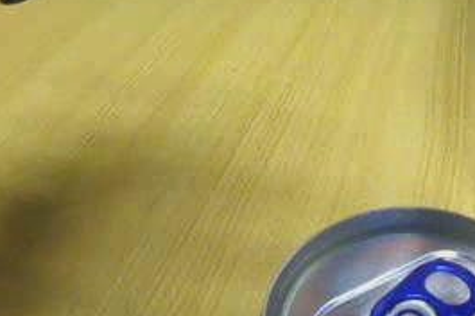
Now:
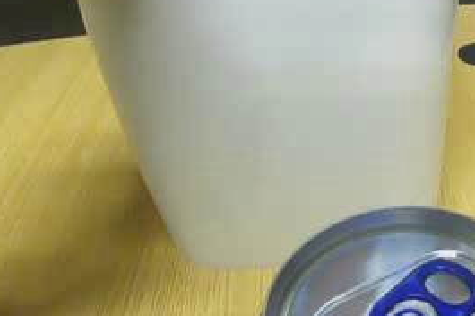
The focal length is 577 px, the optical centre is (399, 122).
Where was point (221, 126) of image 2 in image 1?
out of view
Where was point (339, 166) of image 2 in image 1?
out of view
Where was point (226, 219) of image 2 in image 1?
out of view
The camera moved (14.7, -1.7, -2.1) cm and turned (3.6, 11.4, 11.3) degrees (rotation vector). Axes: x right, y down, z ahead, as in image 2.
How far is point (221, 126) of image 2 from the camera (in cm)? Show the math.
Match in image 1: out of view, so can't triangulate
Depth ≈ 27.7 cm
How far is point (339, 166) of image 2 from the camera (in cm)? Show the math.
Match in image 1: out of view, so can't triangulate
Depth ≈ 30.2 cm
